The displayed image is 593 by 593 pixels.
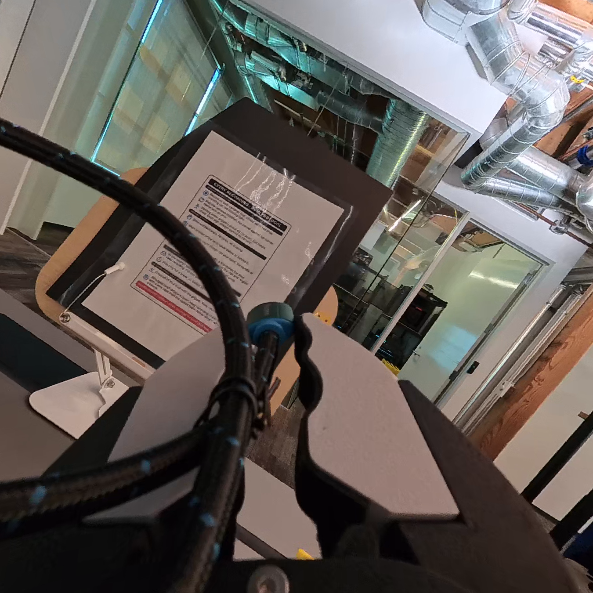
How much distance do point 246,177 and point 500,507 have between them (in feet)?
1.54

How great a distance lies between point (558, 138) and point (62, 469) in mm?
4654

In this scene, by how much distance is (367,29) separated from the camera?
105.81 inches

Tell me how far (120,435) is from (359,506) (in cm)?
5.3

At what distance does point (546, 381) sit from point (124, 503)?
3.16m

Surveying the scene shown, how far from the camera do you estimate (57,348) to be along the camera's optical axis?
571mm

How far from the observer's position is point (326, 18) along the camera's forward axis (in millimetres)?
2713

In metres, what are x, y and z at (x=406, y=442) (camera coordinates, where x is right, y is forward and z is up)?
(0.024, 0.076, -0.033)

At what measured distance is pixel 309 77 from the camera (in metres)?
4.24

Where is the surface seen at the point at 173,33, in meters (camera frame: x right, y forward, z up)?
(-1.395, 4.286, 2.861)

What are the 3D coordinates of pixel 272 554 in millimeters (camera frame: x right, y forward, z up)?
(-32, 427, -345)

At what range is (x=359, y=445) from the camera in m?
0.07

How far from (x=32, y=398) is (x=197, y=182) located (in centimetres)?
35.9

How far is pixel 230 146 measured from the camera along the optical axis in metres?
0.49

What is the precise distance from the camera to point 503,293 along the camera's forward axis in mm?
4110

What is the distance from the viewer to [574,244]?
12.445 feet

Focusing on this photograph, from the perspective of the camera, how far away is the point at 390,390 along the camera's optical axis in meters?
0.09
